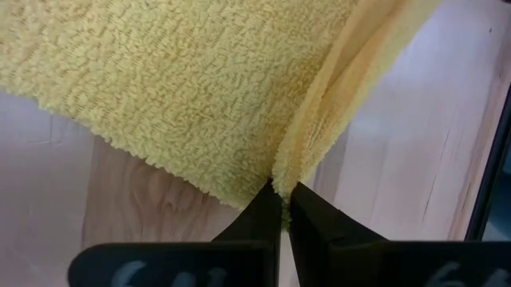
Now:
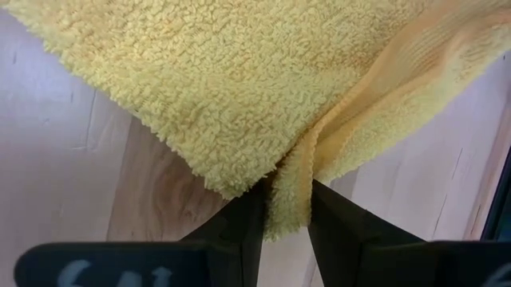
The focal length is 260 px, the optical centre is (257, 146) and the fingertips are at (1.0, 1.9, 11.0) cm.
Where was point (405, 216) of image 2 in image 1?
[393, 206]
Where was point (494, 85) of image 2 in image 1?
[482, 56]
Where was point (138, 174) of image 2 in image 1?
[111, 167]
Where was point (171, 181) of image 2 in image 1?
[147, 173]
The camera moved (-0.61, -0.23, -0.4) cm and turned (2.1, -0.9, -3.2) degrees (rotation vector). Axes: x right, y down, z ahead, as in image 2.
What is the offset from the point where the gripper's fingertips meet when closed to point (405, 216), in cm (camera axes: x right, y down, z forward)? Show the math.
In image 1: (393, 206)
Lens distortion: small
With the camera's turn undone = (393, 206) rotated by (-2.1, 0.9, 3.2) degrees = (396, 224)
Parallax in x = 396 − 405 = -9 px, too small to triangulate
Depth by eye ≈ 14.8 cm
Right of the camera = (x − centre x) × depth ÷ focal length = (405 − 257) × 14.8 ÷ 260 = 8.4 cm
Down from the camera = (y − centre y) × depth ÷ focal length = (216 − 146) × 14.8 ÷ 260 = 4.0 cm
From the fingertips = (right, down, depth) − fingertips = (8.4, 4.0, 14.8) − (1.0, 1.9, 11.0) = (7.4, 2.1, 3.8) cm
If I closed now, would that point be between the fingertips? no
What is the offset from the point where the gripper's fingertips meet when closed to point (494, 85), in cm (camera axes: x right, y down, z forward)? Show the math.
In image 1: (482, 56)
Lens distortion: small
With the camera's turn undone = (482, 56) rotated by (-2.1, 0.9, 3.2) degrees = (491, 78)
Parallax in y = 78 − 85 = -7 px, too small to triangulate
Depth by eye ≈ 16.0 cm
Right of the camera ≈ 14.8 cm
Down from the camera ≈ -3.8 cm
From the fingertips = (right, down, depth) − fingertips = (14.8, -3.8, 16.0) − (1.0, 1.9, 11.0) = (13.8, -5.7, 5.0) cm
If I closed now, would that point be between the fingertips? no
